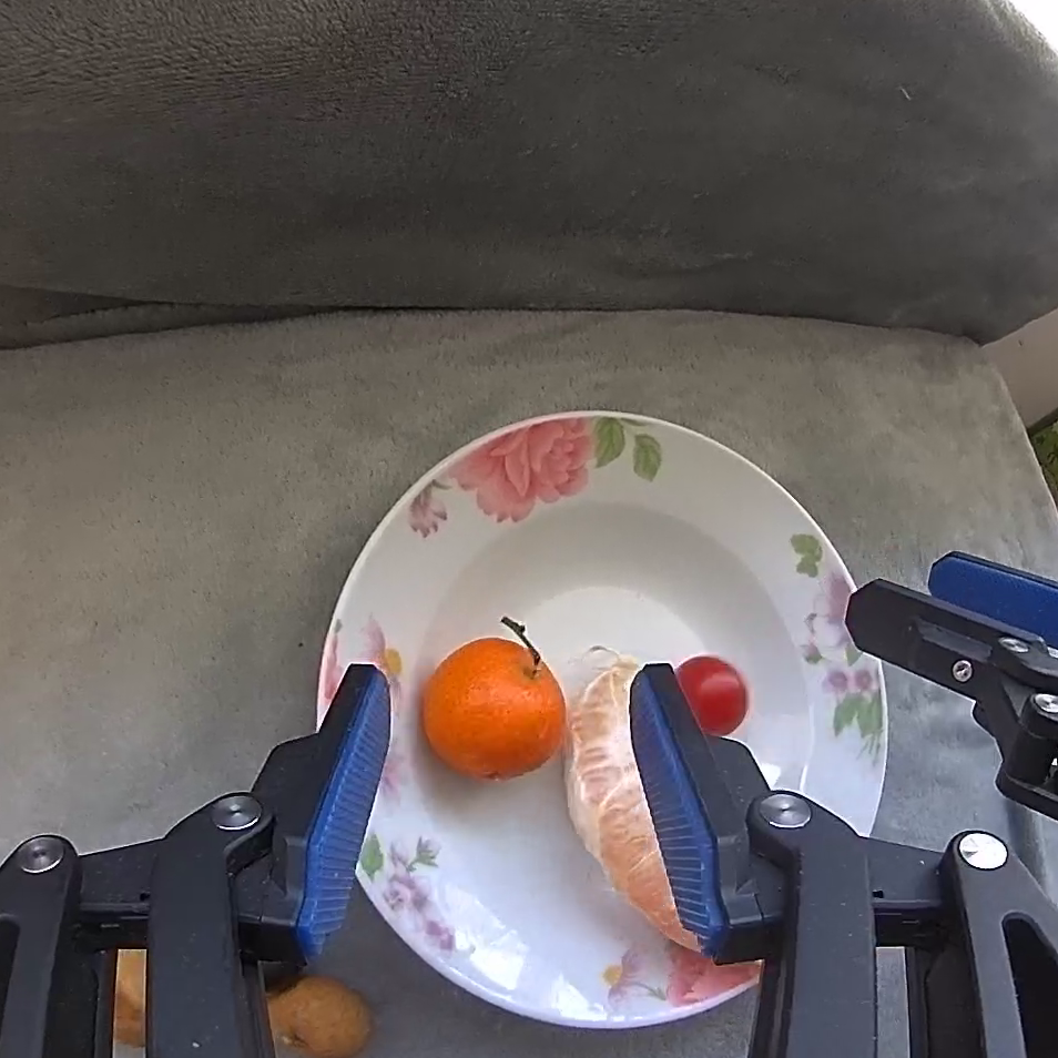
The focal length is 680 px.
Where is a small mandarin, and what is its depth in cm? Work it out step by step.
Position in the image: (494, 708)
Opposite edges: (431, 750), (553, 672)
Span in the image = sqrt((553 - 431)**2 + (750 - 672)**2) = 145 px
True span ~ 3.6 cm
Depth = focal length * true span / span in the image = 680 * 3.6 / 145 = 16.9 cm
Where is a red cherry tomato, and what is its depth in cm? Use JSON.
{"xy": [713, 693], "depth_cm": 19.0}
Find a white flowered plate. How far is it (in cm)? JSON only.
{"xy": [746, 480], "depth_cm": 21.7}
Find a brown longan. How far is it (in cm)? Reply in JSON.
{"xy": [325, 1018], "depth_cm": 12.8}
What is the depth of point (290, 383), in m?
0.212
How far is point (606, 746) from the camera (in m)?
0.171
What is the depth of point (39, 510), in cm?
17.0
